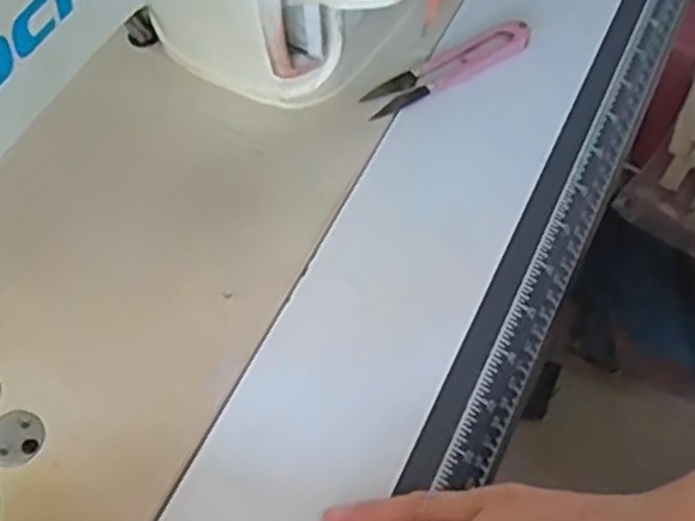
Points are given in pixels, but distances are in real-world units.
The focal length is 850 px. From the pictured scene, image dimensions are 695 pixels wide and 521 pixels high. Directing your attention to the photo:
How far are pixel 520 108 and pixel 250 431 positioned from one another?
221 mm

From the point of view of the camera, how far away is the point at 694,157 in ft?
2.403

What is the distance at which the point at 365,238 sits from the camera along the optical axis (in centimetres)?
40.7

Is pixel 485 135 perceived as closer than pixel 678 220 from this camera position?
Yes

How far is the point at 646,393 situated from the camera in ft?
3.522

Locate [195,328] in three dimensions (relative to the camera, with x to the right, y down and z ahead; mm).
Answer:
(-70, 31, 387)

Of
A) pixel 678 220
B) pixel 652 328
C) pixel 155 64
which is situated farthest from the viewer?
pixel 652 328

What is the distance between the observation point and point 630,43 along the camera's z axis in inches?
19.19

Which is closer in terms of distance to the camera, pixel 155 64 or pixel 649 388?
pixel 155 64

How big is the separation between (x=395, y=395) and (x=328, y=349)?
3.7 cm

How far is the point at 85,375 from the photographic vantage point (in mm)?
376

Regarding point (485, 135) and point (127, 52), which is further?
point (127, 52)

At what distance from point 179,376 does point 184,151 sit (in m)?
0.133

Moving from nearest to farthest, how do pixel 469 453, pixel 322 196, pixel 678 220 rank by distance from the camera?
pixel 469 453 < pixel 322 196 < pixel 678 220

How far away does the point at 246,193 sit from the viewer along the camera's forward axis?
16.98 inches

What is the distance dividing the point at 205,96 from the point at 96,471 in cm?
21.6

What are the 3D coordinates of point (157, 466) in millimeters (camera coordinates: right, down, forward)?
(-79, 86, 350)

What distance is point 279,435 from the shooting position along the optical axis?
355 millimetres

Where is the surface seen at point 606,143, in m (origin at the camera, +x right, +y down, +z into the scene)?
(0.134, -0.060, 0.444)

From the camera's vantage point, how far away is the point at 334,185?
16.95 inches

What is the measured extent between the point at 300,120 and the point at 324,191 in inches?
1.98

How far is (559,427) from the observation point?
107.1 cm

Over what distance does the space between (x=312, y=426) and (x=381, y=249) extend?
94mm
